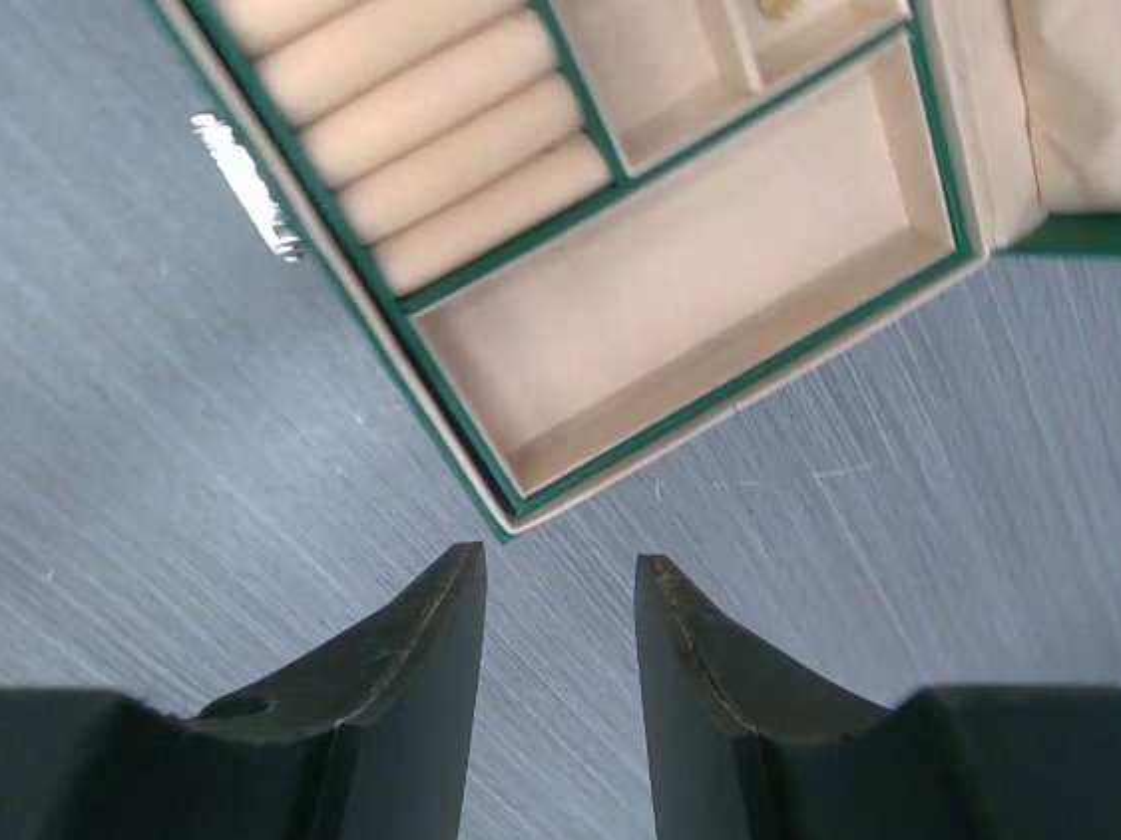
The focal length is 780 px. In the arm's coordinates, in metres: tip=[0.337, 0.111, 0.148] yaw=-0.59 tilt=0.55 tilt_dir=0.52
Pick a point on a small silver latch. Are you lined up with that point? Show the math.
Small silver latch: pixel (237, 168)
Going straight down, the gripper lands at: (490, 444)
Gap right in the image ≈ -0.056 m
Gap up in the image ≈ 0.071 m
Image right, in the arm's axes = (cos(yaw), sin(yaw)) = (cos(-0.59), sin(-0.59)) = (0.831, -0.556)
Image up, in the arm's axes = (-sin(yaw), cos(yaw)) = (0.556, 0.831)
Move = gap right * image right + gap up * image up = -0.056 * (0.831, -0.556) + 0.071 * (0.556, 0.831) = (-0.007, 0.090) m
New position = tip + move = (0.337, 0.111) + (-0.007, 0.090) = (0.330, 0.201) m
Distance to move = sqrt((-0.007)^2 + 0.090^2) = 0.090 m
Lined up (within 0.02 m)? 0.090 >= 0.02, so no
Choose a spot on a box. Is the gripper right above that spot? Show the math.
Box: pixel (773, 180)
Going straight down, the gripper lands at: (490, 444)
Gap right in the image ≈ 0.086 m
Gap up in the image ≈ 0.068 m
Image right, in the arm's axes = (cos(yaw), sin(yaw)) = (cos(-0.59), sin(-0.59)) = (0.831, -0.556)
Image up, in the arm's axes = (-sin(yaw), cos(yaw)) = (0.556, 0.831)
Move = gap right * image right + gap up * image up = 0.086 * (0.831, -0.556) + 0.068 * (0.556, 0.831) = (0.109, 0.009) m
New position = tip + move = (0.337, 0.111) + (0.109, 0.009) = (0.446, 0.120) m
Distance to move = sqrt(0.109^2 + 0.009^2) = 0.109 m
Lined up (within 0.02 m)? 0.109 >= 0.02, so no
